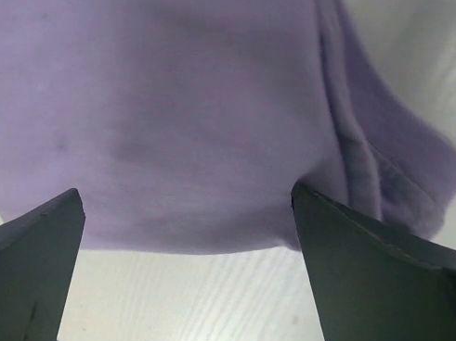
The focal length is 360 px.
Input: What's the along-axis gap between the gripper tips and the t-shirt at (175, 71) (centimetres)? Answer in JSON.
Output: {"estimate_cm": 5.7}
